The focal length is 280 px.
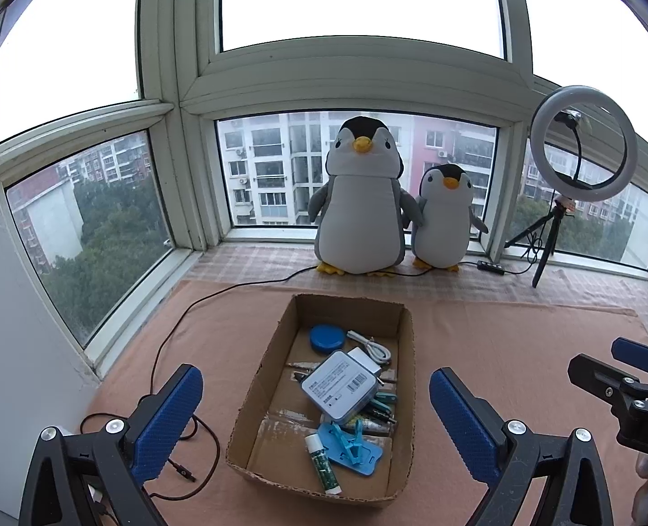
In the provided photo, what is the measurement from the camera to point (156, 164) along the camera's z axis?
50.9 cm

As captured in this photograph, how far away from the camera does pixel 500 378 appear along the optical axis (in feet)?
1.046

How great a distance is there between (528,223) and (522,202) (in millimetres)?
61

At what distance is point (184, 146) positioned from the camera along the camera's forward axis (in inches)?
20.58

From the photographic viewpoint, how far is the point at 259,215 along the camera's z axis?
68.5 cm

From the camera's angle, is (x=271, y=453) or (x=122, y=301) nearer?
(x=271, y=453)

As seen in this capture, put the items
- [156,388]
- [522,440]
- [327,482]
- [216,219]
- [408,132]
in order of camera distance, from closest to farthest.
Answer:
1. [522,440]
2. [327,482]
3. [156,388]
4. [408,132]
5. [216,219]

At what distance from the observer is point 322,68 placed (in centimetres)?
41.6

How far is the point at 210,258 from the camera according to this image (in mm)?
625

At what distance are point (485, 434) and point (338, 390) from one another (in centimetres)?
24.0

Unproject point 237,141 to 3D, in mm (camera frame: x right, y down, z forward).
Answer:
(-199, -287, 582)

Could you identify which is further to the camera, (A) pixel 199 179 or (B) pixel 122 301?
(A) pixel 199 179

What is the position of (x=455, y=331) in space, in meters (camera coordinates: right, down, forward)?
(0.215, 0.108, 0.406)

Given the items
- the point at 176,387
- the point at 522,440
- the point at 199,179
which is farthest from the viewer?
the point at 199,179

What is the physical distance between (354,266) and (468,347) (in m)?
0.258

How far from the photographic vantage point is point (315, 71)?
1.381 ft

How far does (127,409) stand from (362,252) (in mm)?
477

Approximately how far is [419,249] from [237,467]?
0.497m

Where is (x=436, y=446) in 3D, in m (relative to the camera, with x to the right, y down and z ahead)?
(0.134, 0.210, 0.251)

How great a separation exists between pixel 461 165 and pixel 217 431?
2.175 ft

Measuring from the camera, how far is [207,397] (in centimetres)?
31.6

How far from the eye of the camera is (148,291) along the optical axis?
0.482 metres

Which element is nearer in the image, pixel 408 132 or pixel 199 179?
pixel 408 132
